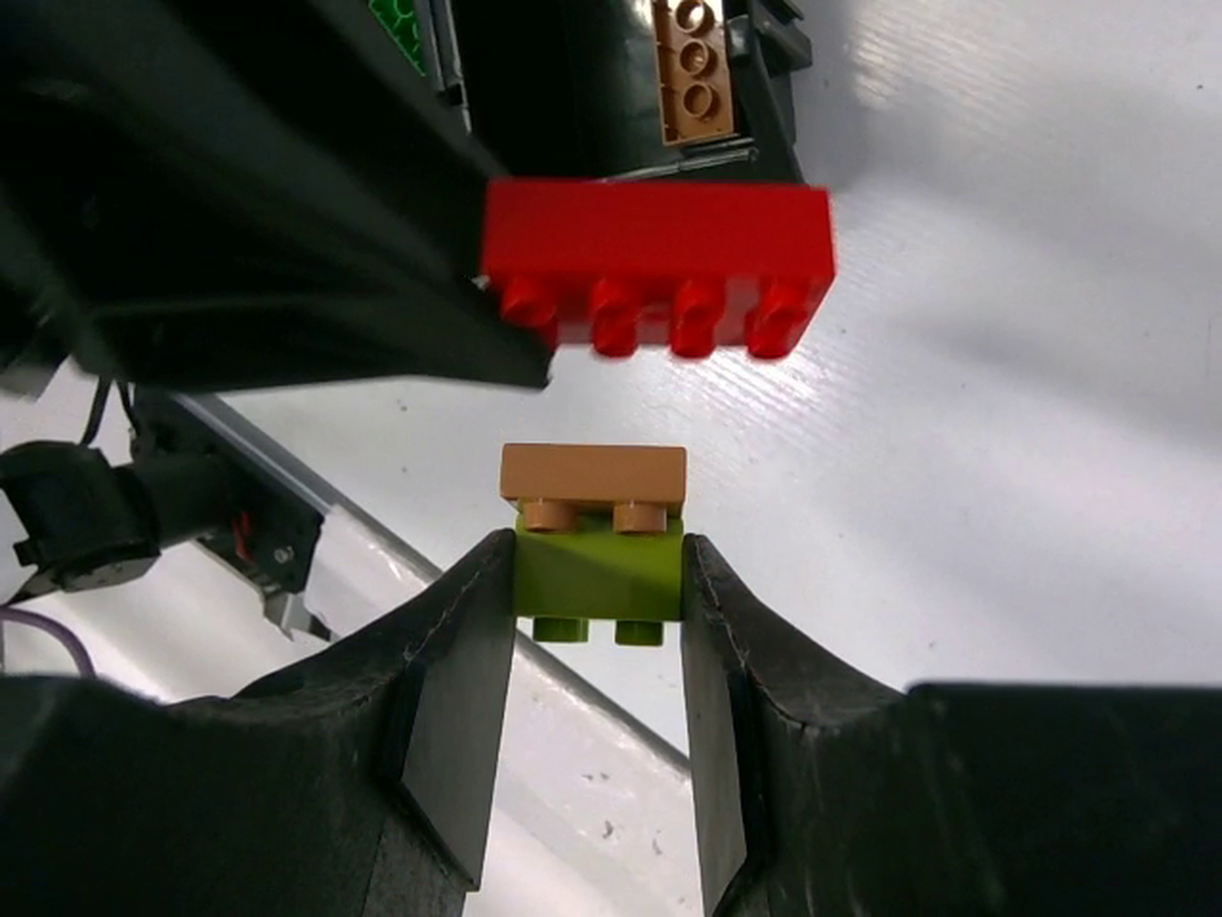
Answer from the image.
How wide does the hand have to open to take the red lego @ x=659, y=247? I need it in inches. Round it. 1
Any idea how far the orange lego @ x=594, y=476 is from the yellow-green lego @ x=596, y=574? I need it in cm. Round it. 2
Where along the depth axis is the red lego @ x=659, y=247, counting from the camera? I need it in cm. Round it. 13
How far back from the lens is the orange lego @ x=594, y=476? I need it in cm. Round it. 13
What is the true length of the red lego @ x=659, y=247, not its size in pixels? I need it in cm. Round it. 6
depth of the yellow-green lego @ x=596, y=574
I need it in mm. 134
